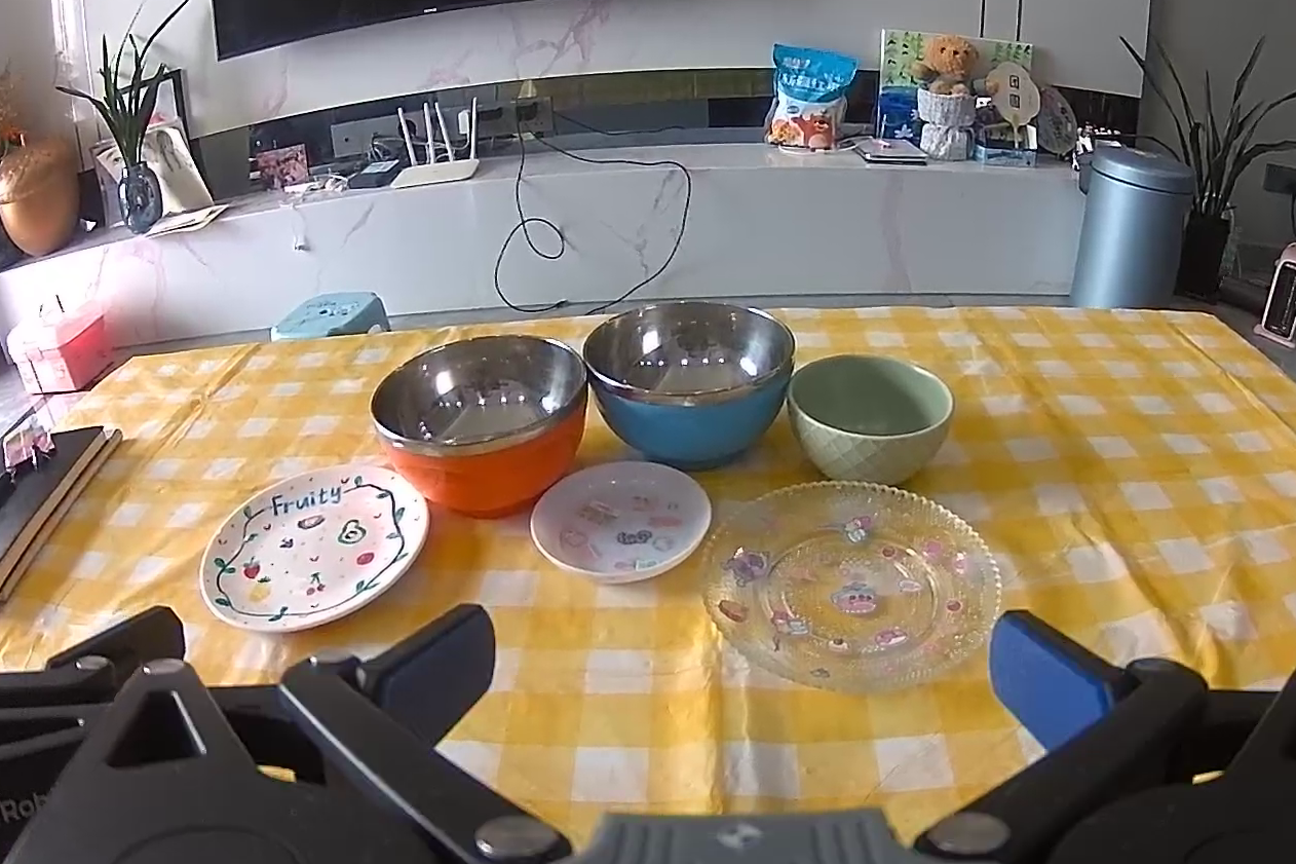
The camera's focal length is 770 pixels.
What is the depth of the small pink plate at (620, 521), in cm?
40.0
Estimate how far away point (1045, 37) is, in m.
1.574
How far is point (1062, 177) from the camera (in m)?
1.547
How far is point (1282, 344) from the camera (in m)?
1.508
